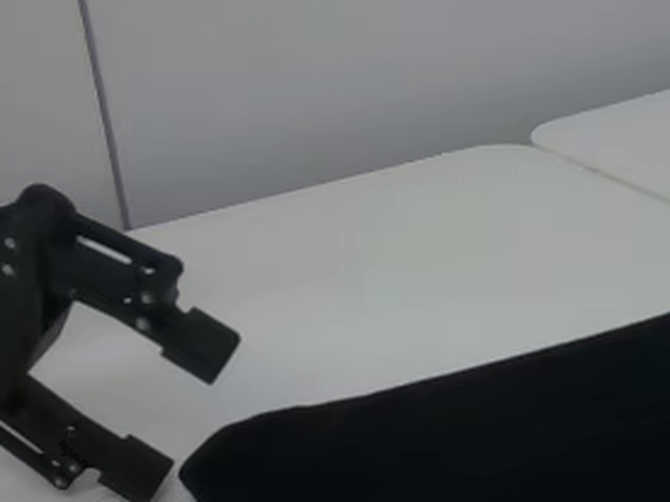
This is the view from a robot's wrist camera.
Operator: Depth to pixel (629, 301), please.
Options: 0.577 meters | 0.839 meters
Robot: 0.577 meters
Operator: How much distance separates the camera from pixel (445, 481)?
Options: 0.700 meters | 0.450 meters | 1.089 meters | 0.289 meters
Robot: 0.450 meters
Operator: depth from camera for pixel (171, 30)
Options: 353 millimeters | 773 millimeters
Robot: 773 millimeters
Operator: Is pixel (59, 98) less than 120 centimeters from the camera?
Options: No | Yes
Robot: Yes
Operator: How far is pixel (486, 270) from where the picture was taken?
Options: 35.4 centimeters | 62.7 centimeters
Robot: 62.7 centimeters
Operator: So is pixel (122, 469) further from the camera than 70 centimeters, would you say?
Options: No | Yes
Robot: No
